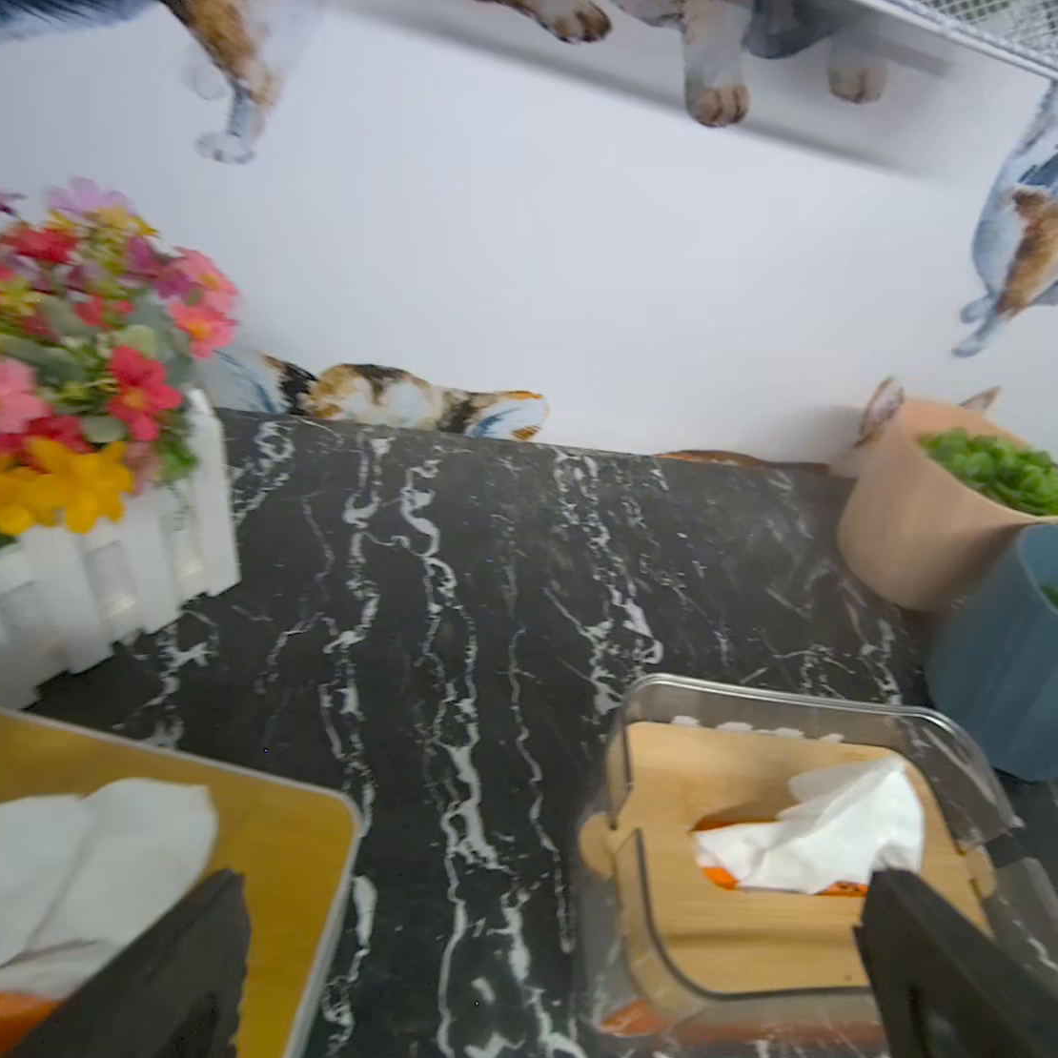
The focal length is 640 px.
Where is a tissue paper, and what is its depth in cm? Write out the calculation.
Location: (848, 831)
Edges: (697, 856), (922, 809)
Apparent size = √((922 - 697)² + (856 - 809)²) = 230 px
Physical size ≈ 9.7 cm
Depth = focal length · physical size / apparent size = 640 · 9.7 / 230 = 27.0 cm
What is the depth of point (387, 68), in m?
0.39
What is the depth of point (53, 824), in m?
0.16
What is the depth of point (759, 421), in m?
0.63
